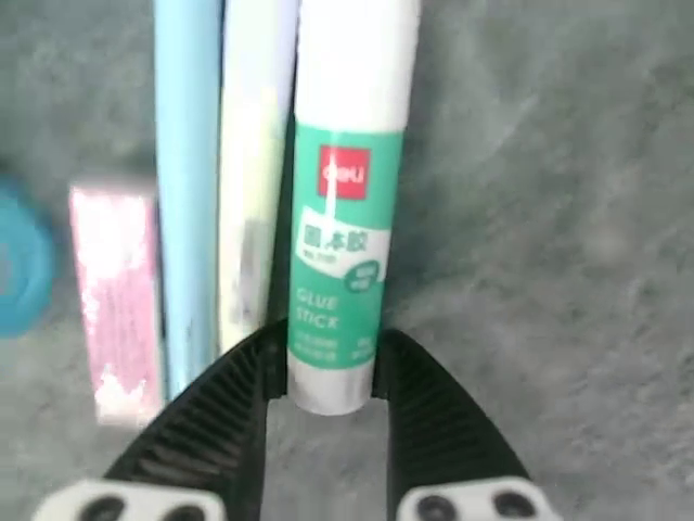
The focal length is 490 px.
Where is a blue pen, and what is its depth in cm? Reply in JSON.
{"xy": [187, 164], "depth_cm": 9.9}
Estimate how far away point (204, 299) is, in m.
0.109
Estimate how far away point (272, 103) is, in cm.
9.4
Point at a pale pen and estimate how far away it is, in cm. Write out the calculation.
Pixel: (252, 194)
Opposite edges: (220, 173), (279, 177)
Size in the image = √((279 − 220)² + (177 − 173)²) = 59 px
Physical size ≈ 1.2 cm
Depth = focal length × physical size ÷ size in the image = 490 × 1.2 ÷ 59 = 10.0 cm
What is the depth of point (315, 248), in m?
0.092
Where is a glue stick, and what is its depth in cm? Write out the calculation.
Pixel: (341, 217)
Opposite edges: (292, 202), (393, 209)
Size in the image = √((393 − 292)² + (209 − 202)²) = 101 px
Physical size ≈ 1.9 cm
Depth = focal length × physical size ÷ size in the image = 490 × 1.9 ÷ 101 = 9.2 cm
